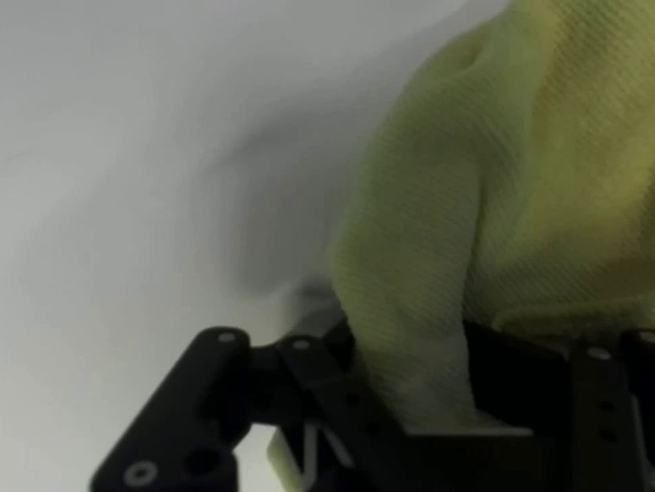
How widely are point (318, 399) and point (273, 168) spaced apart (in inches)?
3.37

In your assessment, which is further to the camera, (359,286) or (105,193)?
(105,193)

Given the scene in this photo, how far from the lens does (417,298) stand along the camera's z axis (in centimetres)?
13.1

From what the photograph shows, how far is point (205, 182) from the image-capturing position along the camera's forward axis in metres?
0.163

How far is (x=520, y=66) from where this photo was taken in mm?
122

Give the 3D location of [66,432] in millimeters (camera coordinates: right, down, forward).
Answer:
(-98, 70, 183)

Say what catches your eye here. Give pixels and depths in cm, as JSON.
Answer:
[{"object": "lime towel", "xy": [411, 301], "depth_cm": 13.1}]

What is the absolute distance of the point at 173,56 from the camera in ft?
0.510

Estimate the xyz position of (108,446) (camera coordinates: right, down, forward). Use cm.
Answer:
(-8.2, 7.5, 18.3)

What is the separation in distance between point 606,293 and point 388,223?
0.201ft

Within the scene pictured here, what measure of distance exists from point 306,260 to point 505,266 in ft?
0.202

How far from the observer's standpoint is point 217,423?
102 millimetres

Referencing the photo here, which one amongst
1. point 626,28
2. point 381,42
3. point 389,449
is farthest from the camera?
point 381,42

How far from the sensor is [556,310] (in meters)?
0.138

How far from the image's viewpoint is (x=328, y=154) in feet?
0.519

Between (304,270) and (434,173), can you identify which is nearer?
(434,173)

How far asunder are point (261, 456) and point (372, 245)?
0.317ft

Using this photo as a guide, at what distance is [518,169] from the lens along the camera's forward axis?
0.130 metres
